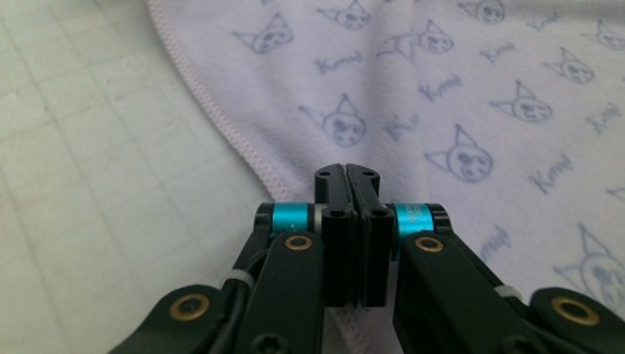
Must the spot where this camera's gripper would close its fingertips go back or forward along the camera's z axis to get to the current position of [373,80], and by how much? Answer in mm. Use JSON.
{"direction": "forward", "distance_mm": 26}

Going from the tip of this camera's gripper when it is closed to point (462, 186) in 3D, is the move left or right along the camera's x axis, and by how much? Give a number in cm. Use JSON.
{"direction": "right", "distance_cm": 4.4}

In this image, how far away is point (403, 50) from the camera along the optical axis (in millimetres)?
152

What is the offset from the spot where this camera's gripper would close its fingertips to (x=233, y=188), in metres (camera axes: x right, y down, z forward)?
(-0.038, -0.003, 0.002)

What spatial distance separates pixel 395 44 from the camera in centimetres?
15.5

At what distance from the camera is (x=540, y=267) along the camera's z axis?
98 millimetres

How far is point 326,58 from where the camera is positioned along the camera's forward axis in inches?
5.86

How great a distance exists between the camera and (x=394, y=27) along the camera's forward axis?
0.164 meters

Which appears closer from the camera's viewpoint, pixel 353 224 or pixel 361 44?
pixel 353 224

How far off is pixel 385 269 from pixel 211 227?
0.059 metres

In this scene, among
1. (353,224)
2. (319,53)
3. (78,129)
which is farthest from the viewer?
(319,53)

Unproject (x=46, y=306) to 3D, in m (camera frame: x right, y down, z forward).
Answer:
(-0.074, 0.036, 0.088)

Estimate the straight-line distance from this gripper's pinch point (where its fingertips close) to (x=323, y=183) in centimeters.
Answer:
2.4

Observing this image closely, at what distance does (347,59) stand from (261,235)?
10.4 centimetres

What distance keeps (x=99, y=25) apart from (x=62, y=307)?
0.426 ft

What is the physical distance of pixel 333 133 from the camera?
0.116 meters

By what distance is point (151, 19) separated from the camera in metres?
0.159

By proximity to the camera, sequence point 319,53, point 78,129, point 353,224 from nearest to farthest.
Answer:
point 353,224
point 78,129
point 319,53

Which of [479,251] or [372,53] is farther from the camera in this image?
[372,53]

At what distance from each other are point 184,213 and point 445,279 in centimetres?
8.3

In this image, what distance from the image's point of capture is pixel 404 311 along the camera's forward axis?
0.072 meters

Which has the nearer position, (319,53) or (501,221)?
(501,221)

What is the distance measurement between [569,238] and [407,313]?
0.075 metres

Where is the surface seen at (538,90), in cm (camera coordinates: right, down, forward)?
(11.8, -4.5, 16.6)

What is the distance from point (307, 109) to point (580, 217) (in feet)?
0.348

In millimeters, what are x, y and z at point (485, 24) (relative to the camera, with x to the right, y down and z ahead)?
(104, -92, 192)

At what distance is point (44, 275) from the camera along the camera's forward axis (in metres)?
0.092
